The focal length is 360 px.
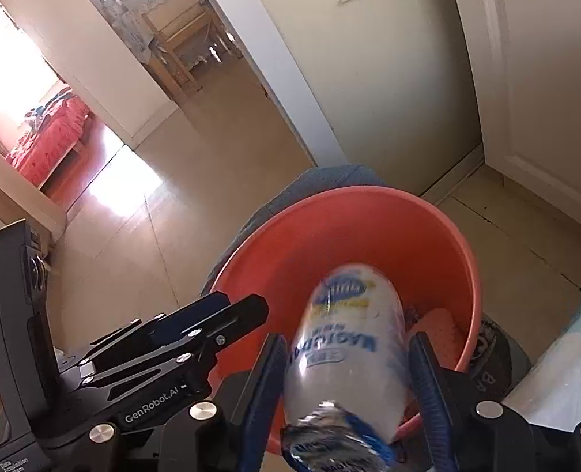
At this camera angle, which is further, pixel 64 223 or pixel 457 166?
pixel 64 223

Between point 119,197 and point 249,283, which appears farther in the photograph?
point 119,197

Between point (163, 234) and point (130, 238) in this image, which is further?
point (130, 238)

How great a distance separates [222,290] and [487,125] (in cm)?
61.2

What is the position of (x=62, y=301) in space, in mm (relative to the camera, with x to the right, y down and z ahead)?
(-1348, 347, 1734)

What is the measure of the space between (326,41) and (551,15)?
1.102 ft

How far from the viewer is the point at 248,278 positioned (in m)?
0.318

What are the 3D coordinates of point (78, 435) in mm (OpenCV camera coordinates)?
(-82, 69, 98)

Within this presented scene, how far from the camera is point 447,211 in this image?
80.1cm

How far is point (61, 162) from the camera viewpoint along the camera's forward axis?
3.415 m

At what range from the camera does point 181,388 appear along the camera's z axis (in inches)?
5.00

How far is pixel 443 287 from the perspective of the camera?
0.308 meters

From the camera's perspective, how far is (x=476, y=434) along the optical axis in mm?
62

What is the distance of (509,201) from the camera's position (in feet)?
2.386

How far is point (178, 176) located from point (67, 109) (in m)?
2.835

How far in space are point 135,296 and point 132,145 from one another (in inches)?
52.78

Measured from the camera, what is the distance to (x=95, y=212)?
2.072 metres

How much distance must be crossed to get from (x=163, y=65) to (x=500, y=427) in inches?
102.58

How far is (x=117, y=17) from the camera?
5.837ft

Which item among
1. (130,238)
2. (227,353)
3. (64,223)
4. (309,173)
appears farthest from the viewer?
(64,223)

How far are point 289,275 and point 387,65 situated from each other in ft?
1.437

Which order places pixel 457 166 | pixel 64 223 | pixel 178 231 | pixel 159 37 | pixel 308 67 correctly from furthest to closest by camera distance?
pixel 64 223
pixel 159 37
pixel 178 231
pixel 457 166
pixel 308 67

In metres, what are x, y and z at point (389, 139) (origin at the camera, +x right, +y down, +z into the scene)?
(0.193, -0.194, 0.670)
